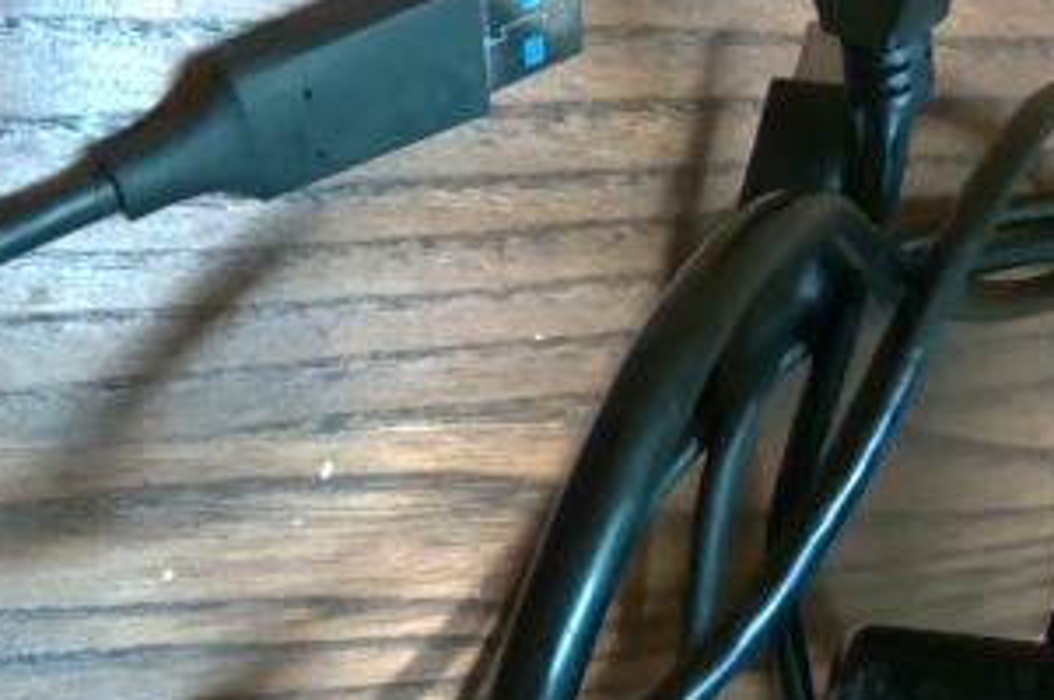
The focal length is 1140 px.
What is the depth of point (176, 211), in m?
0.106
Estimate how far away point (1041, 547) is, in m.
0.195
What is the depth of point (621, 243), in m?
0.133
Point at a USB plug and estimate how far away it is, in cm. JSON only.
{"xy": [376, 68], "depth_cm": 10.2}
